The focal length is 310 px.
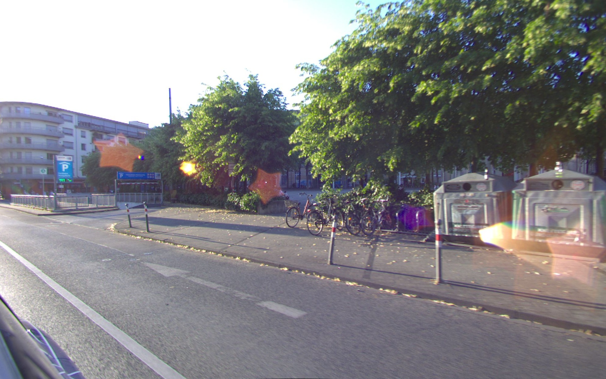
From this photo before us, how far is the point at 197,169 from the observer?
21.3m

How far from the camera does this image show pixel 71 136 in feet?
226

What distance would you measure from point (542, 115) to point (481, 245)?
3.66 m

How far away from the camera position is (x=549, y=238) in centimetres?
595

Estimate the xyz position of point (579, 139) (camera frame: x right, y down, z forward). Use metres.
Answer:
(7.37, -1.24, 8.24)

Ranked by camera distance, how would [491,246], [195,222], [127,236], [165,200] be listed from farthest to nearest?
[165,200] > [195,222] > [127,236] > [491,246]

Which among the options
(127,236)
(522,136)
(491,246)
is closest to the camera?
(491,246)

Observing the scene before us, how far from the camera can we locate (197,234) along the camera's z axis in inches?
395

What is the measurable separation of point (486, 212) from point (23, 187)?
245 feet

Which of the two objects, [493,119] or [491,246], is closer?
[491,246]

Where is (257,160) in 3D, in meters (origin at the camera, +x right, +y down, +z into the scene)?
(-2.14, -1.42, 16.57)

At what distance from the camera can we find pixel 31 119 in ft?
199

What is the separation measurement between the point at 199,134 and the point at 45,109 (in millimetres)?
64016

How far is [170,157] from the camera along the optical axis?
2691 centimetres

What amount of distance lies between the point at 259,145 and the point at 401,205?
9402 mm

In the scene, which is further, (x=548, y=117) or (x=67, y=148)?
(x=67, y=148)

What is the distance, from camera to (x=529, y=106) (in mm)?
7576

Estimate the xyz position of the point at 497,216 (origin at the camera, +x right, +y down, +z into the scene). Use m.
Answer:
(4.10, 0.55, 6.49)

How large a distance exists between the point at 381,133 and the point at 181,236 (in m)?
6.97

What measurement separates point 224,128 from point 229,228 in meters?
8.31

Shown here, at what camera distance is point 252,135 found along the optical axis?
55.3 feet

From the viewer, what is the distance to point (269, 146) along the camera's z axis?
53.1 feet
